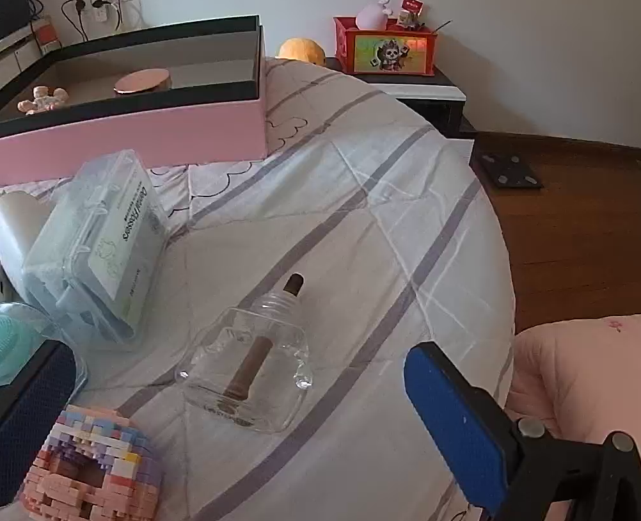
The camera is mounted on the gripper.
Operator: Is pixel column 148, row 84 more than 50 cm from where the picture was taken? Yes or no?
Robot: No
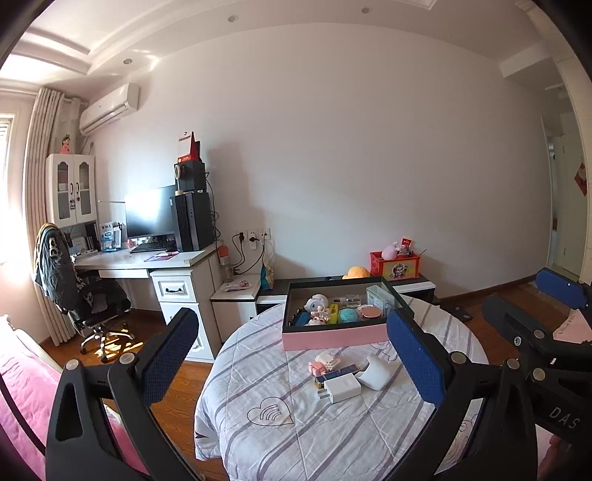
Operator: Is pixel column 345, row 227 more than 300 cm from where the picture was taken? Yes or no?
Robot: No
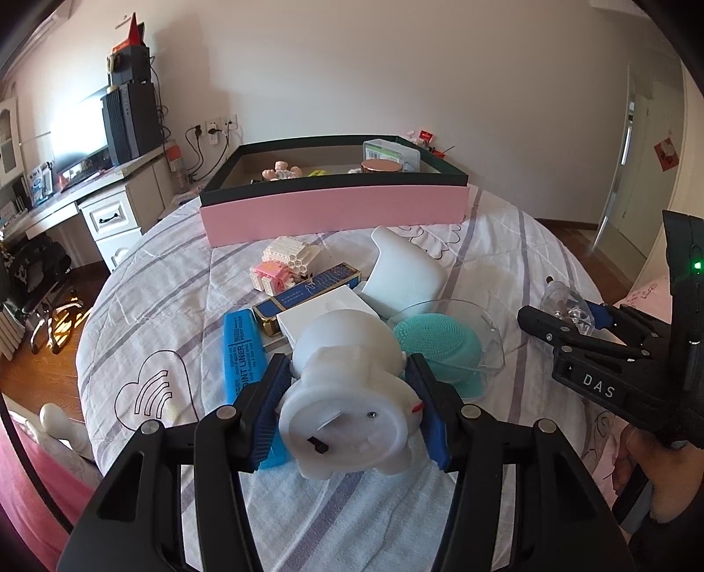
Operator: Is pixel column 266, row 220 more than 40 cm from where the picture was taken? Yes or no?
Robot: No
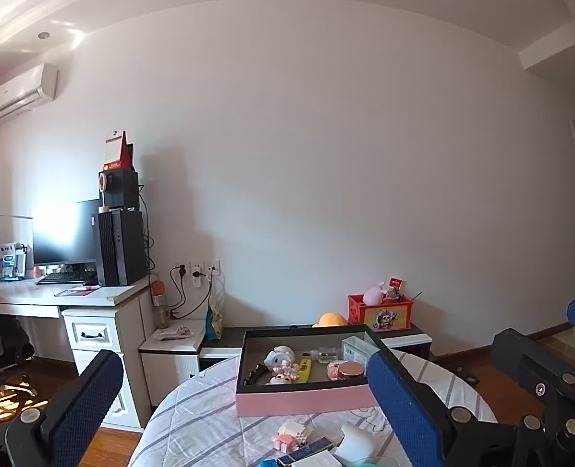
Operator: Is pixel column 155, row 205 more than 100 cm from where the picture was taken? Yes or no?
Robot: Yes
